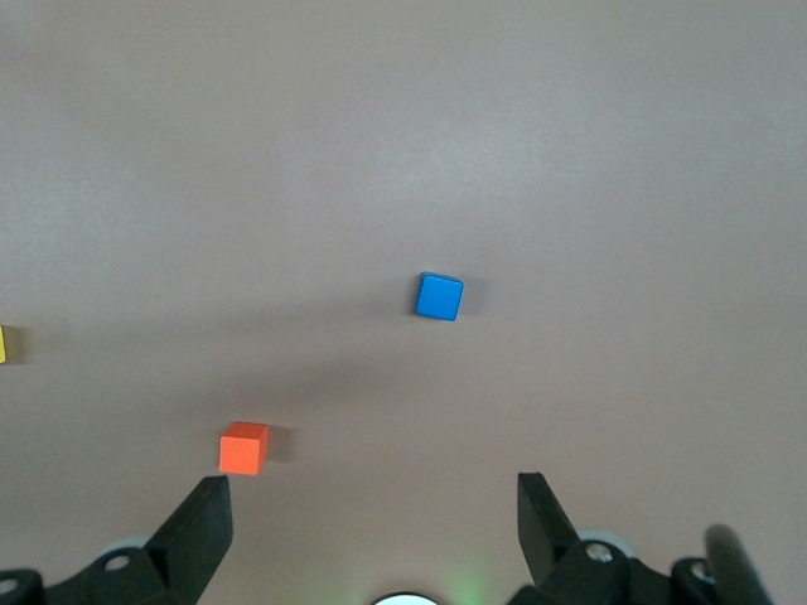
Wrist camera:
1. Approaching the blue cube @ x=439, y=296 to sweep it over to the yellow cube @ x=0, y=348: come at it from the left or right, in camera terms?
right
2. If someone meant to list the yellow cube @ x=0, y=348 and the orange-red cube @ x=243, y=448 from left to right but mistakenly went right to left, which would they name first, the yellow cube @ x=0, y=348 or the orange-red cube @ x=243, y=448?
the orange-red cube
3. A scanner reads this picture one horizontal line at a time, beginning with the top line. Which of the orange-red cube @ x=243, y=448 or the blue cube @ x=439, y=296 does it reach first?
the blue cube
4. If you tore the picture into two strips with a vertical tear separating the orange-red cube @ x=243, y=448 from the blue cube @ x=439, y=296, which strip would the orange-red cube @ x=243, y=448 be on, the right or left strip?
left
